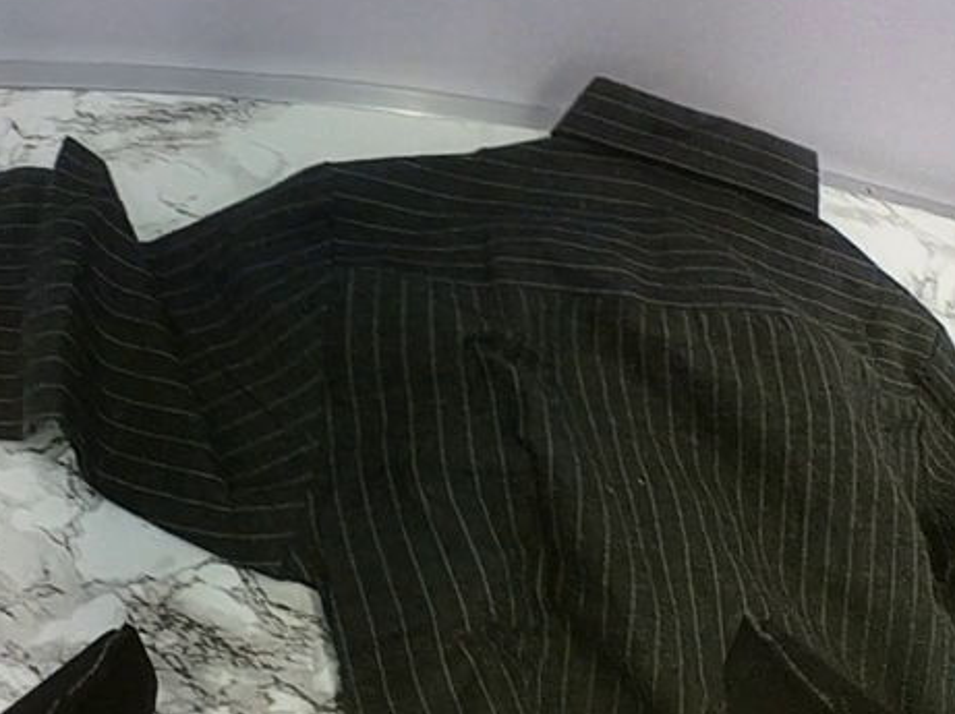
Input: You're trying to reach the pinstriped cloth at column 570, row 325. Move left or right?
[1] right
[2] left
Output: [1] right
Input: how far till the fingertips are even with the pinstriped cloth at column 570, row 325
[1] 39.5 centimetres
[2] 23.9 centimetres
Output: [2] 23.9 centimetres
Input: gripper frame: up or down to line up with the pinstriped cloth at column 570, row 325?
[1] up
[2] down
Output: [2] down
